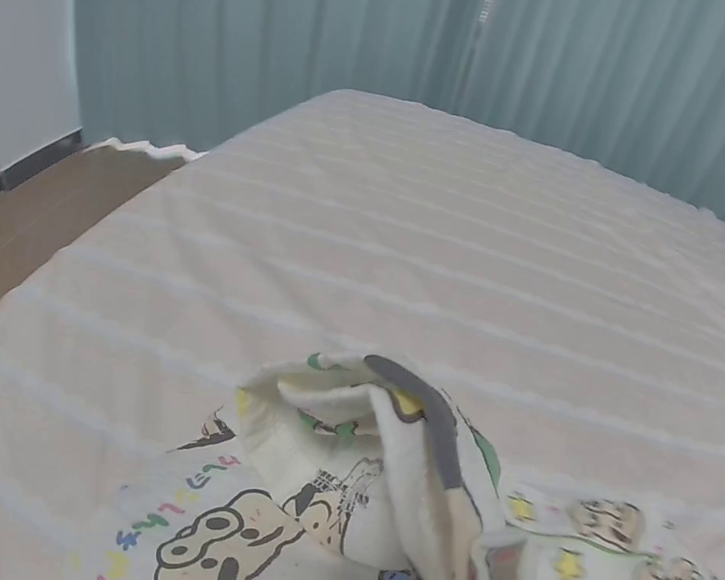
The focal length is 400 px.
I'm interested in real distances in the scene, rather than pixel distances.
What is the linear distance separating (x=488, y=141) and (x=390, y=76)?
574mm

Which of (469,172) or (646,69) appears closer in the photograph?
(469,172)

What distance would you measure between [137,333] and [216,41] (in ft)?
4.93

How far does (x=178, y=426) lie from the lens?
27.2 centimetres

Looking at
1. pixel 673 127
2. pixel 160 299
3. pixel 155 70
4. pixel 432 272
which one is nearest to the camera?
pixel 160 299

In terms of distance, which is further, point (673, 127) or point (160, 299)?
point (673, 127)

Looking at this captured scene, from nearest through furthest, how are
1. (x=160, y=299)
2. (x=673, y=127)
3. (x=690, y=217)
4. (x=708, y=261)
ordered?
(x=160, y=299) < (x=708, y=261) < (x=690, y=217) < (x=673, y=127)

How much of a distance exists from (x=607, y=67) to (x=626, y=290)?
3.416 feet

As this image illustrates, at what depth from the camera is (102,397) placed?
0.934 ft

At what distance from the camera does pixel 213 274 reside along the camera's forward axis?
1.343 feet

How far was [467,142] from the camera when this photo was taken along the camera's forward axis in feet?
2.94

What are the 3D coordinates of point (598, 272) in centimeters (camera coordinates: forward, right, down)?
(50.9, 33.6, -3.4)

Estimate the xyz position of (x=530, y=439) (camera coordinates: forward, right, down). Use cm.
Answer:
(27.9, 13.0, 11.8)

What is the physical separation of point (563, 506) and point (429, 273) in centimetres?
28.8

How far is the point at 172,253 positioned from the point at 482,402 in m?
0.36

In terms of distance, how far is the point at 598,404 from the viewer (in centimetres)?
31.1

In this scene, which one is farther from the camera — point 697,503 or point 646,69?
point 646,69

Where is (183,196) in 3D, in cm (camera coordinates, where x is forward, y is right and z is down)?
(54.0, -24.5, -12.8)

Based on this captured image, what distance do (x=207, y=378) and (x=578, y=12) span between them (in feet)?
4.64

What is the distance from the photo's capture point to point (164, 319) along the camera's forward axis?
1.164 feet

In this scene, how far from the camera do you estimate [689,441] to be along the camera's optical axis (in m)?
0.28

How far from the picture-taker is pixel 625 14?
3.155 feet

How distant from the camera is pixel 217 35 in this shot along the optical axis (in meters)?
1.40
